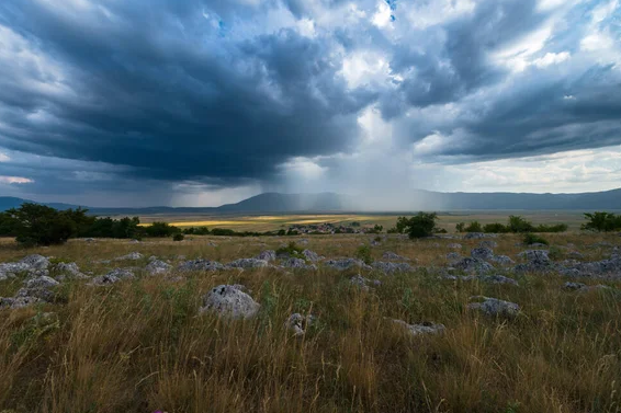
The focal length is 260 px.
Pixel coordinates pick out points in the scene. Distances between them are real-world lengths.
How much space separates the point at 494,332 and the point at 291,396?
3186 mm

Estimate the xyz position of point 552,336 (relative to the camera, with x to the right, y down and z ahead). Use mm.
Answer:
(3462, 1881, 3793)

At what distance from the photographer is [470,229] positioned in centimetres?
4408

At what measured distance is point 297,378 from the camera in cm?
285

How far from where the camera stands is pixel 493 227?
43.6m

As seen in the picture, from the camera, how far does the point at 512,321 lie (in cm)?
481

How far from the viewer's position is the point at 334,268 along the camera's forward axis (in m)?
10.5

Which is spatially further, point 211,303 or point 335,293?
point 335,293

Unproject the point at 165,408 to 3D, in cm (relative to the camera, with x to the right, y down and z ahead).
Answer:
(-129, 180, 233)

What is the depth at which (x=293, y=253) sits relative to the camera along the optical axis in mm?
15919

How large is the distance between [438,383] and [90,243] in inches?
1317

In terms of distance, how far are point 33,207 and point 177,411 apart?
3456cm

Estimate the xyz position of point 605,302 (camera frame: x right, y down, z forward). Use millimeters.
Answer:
(6082, 2010, 5482)

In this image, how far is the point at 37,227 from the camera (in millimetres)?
24384

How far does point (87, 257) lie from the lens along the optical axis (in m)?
16.4

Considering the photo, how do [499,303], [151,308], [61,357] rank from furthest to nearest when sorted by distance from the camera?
[499,303], [151,308], [61,357]

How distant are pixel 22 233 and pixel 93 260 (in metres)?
16.3

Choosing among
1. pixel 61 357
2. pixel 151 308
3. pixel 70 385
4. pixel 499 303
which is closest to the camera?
pixel 70 385

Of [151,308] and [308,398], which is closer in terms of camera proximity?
[308,398]

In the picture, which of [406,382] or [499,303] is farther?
[499,303]

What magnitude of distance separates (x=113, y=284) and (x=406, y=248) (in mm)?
20242

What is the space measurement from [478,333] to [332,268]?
693 centimetres

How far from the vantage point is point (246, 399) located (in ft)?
8.49
